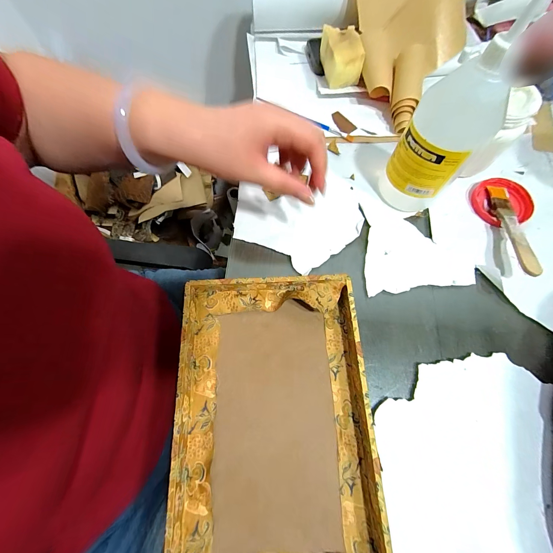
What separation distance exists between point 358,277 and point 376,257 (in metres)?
0.034

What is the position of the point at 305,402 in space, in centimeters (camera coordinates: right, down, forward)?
(2.8, 12.4, 26.4)

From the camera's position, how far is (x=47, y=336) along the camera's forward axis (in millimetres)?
183

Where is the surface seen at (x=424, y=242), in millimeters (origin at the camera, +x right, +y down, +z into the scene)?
(182, -42, 331)

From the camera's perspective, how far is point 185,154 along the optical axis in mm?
243

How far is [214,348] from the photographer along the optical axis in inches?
11.16

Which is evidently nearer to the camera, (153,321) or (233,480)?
(233,480)

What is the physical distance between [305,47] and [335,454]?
58.5 centimetres

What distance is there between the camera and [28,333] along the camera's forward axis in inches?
6.82

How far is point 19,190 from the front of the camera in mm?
180

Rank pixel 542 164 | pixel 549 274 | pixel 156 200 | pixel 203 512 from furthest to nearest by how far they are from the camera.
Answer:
pixel 156 200 → pixel 542 164 → pixel 549 274 → pixel 203 512

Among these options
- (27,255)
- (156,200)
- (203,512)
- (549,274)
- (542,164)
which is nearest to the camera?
(27,255)

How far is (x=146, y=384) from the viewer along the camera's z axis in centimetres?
29.6

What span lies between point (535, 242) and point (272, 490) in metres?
0.405

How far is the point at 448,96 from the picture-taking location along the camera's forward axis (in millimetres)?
242

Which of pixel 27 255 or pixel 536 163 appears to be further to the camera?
pixel 536 163

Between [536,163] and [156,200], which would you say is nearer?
[536,163]

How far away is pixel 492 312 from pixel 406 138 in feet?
0.710

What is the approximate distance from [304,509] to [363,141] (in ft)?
1.430

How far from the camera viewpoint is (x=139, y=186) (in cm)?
74.4

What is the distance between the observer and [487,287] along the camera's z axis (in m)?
0.313

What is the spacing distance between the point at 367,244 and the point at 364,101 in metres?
0.242

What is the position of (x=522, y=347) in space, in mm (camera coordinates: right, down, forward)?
(267, 77, 292)
